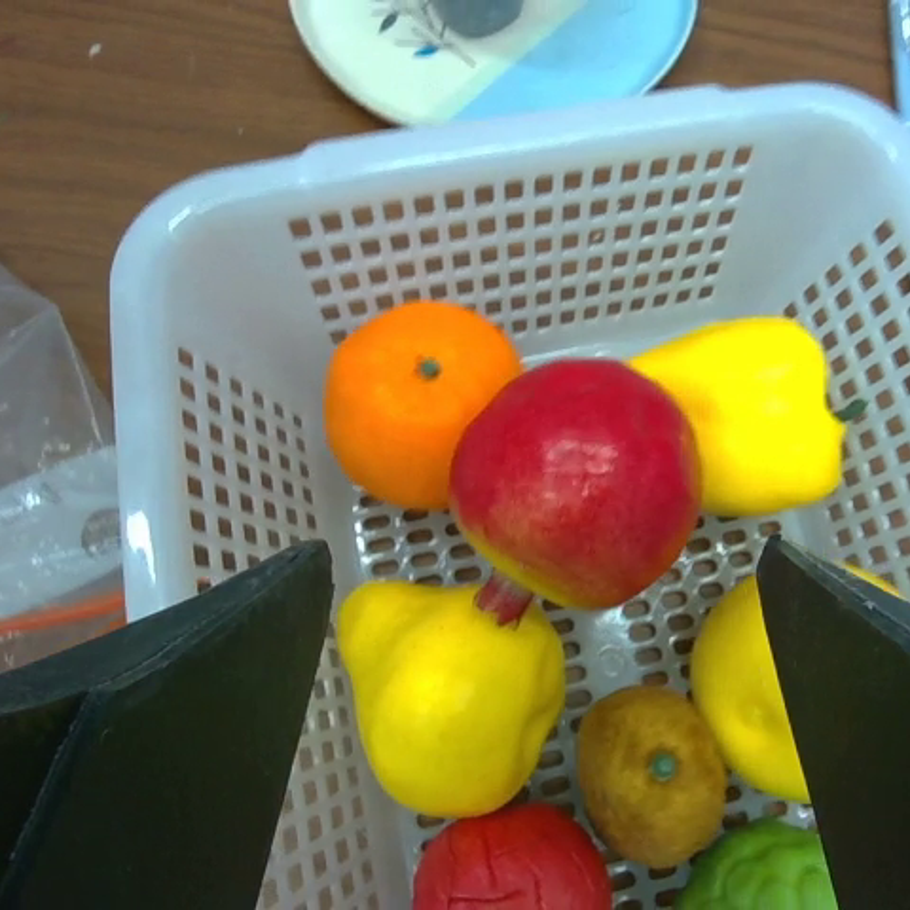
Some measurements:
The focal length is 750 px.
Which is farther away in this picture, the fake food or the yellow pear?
yellow pear
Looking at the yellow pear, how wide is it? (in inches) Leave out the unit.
2.6
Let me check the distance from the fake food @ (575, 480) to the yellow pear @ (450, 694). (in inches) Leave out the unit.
3.2
